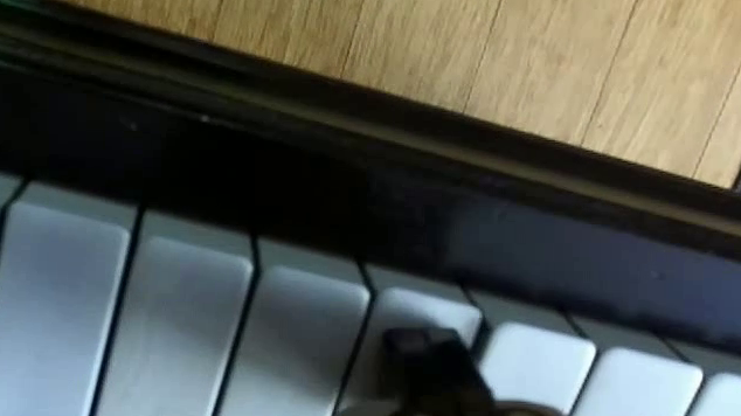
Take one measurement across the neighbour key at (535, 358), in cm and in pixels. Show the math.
Actual span ~ 2.2 cm
Edges: (481, 343), (588, 373)
Span in the image = sqrt((588 - 481)**2 + (373 - 343)**2) = 111 px
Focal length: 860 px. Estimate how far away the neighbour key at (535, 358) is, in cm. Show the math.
Distance from the camera = focal length * actual span / span in the image = 860 * 2.2 / 111 = 17.0 cm
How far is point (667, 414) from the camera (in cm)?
17.0
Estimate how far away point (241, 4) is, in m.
0.827
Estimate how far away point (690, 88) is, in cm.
84.9
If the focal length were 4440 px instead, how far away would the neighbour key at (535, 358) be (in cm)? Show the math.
Distance from the camera = focal length * actual span / span in the image = 4440 * 2.2 / 111 = 88.0 cm
